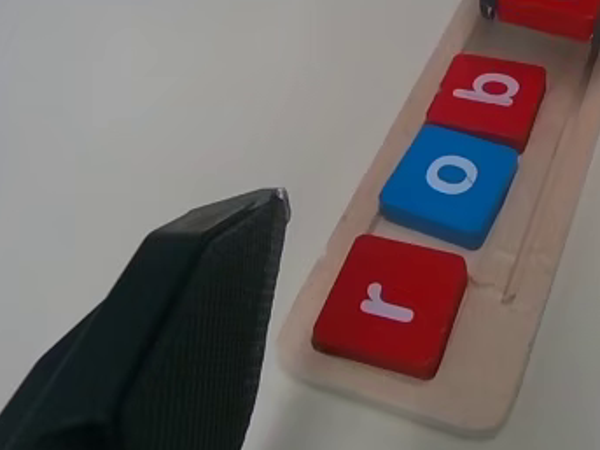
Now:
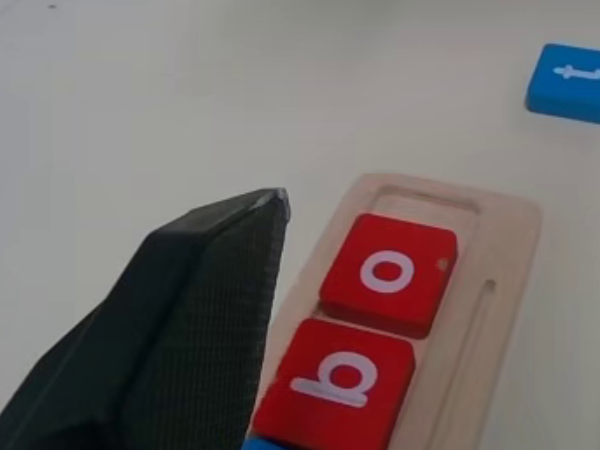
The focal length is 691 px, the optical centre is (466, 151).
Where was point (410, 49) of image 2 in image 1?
out of view
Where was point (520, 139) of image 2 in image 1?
out of view
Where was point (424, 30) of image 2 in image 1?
out of view
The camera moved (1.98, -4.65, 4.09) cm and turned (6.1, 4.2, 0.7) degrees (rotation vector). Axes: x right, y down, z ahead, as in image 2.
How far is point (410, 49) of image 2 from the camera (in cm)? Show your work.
In image 1: out of view, so can't triangulate
Depth by eye ≈ 28.3 cm
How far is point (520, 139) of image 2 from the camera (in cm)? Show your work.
In image 1: out of view, so can't triangulate
Depth by eye ≈ 24.4 cm
